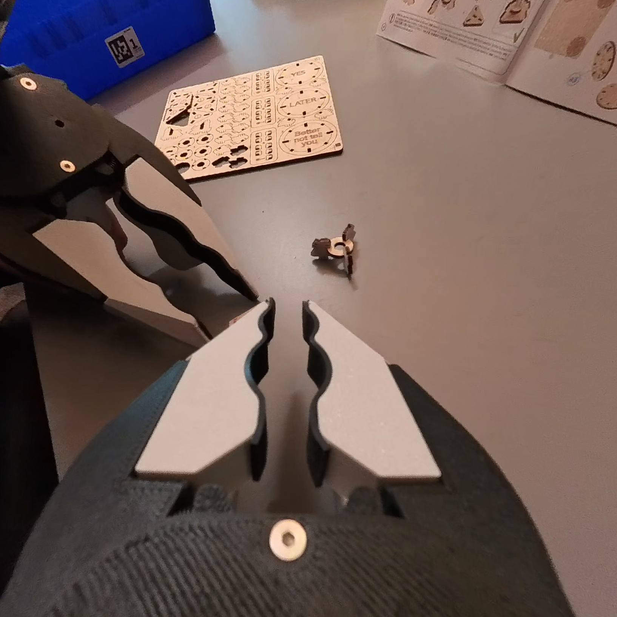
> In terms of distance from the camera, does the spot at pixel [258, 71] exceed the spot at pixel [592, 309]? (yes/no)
yes
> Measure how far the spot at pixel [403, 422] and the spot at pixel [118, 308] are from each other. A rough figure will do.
14 cm
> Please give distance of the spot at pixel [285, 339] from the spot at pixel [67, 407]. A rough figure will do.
14 cm
